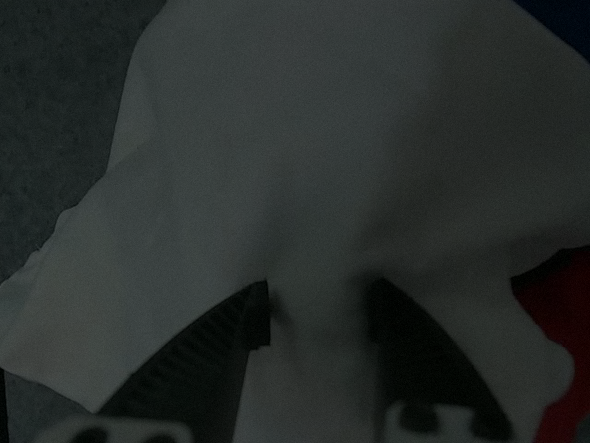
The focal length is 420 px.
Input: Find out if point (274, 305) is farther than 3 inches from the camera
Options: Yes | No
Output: Yes
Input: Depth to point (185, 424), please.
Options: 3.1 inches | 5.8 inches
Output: 3.1 inches
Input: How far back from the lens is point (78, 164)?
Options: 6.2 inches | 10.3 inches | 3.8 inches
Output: 10.3 inches
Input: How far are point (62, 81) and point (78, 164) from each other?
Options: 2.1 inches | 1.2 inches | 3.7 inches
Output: 2.1 inches
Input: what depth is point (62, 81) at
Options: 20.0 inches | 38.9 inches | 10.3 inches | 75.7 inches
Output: 10.3 inches
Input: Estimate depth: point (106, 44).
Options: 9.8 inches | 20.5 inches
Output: 9.8 inches
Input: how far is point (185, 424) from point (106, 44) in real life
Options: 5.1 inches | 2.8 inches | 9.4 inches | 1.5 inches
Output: 9.4 inches
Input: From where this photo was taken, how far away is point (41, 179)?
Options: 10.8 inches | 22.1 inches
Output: 10.8 inches
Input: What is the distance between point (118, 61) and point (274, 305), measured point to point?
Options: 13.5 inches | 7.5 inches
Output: 7.5 inches
